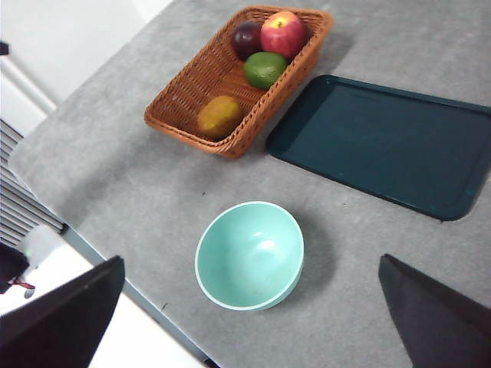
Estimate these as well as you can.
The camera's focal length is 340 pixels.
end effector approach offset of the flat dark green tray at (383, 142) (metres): 0.325
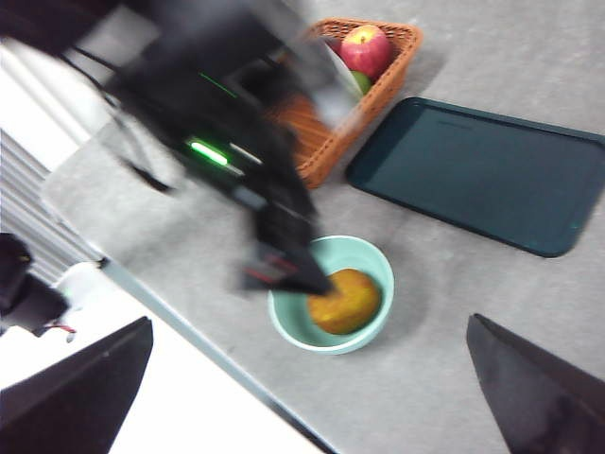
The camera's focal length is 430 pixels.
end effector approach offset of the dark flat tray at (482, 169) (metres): 0.372
